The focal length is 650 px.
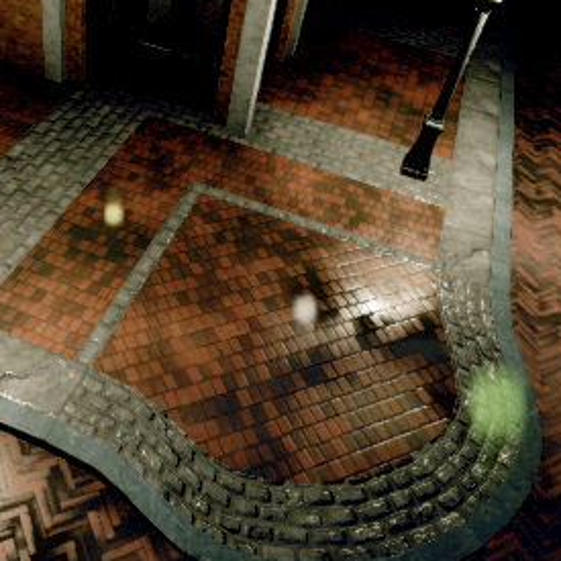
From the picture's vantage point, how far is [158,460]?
228 inches

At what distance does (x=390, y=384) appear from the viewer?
711 centimetres

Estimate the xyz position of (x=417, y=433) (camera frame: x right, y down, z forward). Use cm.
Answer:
(130, 150, 677)

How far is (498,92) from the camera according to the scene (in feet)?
40.0

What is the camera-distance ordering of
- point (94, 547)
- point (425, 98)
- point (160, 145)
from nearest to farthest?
point (94, 547) < point (160, 145) < point (425, 98)

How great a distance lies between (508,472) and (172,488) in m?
3.24

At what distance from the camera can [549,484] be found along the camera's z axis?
6.73 metres

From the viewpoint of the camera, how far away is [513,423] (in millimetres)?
7098

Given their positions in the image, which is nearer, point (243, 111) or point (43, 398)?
point (43, 398)

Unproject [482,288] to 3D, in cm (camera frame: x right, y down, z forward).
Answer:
(238, 8, 832)

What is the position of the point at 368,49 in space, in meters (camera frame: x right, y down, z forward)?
(1.59, -4.39, 12.53)

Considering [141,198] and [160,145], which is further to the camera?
[160,145]

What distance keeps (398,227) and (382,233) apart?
30 cm

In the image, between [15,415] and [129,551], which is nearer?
[129,551]

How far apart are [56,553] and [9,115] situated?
6236 millimetres

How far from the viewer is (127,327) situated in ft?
22.0

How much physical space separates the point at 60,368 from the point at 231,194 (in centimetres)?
347

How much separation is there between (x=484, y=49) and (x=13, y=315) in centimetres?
1087

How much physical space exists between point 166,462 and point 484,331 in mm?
4004

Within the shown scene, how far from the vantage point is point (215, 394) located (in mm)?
6436

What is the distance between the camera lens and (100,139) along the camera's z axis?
885 cm

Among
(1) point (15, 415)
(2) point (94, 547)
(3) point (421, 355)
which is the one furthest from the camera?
(3) point (421, 355)

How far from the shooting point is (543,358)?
7918 millimetres
